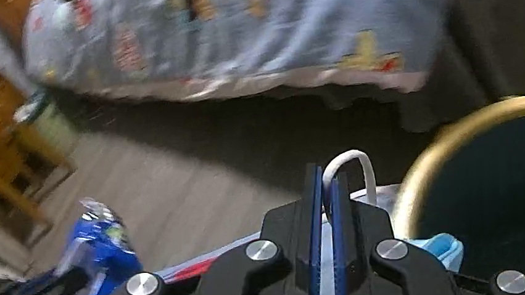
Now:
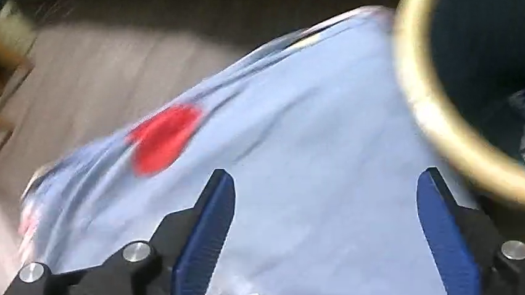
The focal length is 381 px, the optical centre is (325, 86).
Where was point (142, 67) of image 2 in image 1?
[183, 190]
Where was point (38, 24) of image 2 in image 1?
[79, 127]
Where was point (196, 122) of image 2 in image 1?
hidden
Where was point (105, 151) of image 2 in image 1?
hidden
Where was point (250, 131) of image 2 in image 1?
hidden
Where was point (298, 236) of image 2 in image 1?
out of view
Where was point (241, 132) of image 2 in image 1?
hidden
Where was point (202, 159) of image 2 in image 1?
out of view
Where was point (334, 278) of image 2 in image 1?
out of view
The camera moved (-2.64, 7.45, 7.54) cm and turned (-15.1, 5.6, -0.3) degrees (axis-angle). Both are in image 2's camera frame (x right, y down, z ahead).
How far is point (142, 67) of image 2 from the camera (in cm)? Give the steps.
Same point in image 1: (183, 190)
Lens distortion: too large to triangulate
Depth ~ 82.6 cm
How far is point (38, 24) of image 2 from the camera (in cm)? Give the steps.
Same point in image 1: (79, 127)
Lens distortion: too large to triangulate
Depth ~ 133.9 cm
